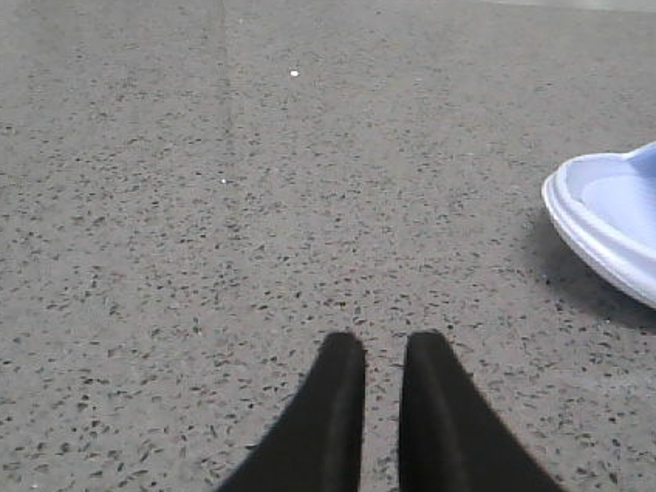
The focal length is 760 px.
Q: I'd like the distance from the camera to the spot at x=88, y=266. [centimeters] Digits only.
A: 27
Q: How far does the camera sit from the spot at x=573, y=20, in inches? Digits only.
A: 22
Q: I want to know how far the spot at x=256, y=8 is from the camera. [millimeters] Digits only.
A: 547
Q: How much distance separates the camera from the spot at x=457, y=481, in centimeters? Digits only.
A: 8
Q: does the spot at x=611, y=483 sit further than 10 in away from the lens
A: No.
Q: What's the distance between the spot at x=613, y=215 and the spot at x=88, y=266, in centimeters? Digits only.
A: 18
